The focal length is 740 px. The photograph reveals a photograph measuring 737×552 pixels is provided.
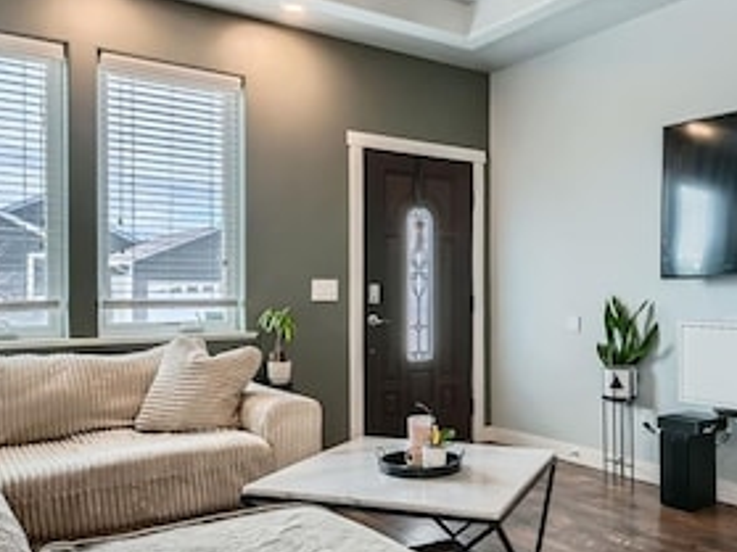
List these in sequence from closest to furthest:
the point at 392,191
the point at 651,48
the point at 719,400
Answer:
1. the point at 719,400
2. the point at 651,48
3. the point at 392,191

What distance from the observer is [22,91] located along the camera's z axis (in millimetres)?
4088

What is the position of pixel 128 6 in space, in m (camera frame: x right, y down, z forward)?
(-1.30, -1.49, 4.32)

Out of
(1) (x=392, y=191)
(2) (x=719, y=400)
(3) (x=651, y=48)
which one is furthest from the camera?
(1) (x=392, y=191)

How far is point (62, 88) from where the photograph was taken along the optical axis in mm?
4162

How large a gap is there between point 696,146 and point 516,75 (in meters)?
1.82

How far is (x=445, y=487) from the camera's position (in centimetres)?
258

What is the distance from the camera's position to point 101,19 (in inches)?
167

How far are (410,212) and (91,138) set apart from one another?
2100mm

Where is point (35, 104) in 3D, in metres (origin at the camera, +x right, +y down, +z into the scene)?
(-1.71, -0.89, 4.12)

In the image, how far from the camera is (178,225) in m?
4.47

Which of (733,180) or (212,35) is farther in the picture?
(212,35)

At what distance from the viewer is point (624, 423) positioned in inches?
176

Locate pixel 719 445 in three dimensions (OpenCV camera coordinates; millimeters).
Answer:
(1931, 926, 3866)

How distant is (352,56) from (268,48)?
60cm

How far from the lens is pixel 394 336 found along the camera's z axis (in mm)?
5179

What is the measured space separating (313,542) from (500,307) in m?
3.83

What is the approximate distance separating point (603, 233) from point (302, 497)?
9.67ft

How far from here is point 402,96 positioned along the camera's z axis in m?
5.23

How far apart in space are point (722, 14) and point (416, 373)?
2989 mm

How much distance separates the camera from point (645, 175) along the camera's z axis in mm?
4385

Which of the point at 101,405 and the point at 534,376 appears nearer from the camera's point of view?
the point at 101,405
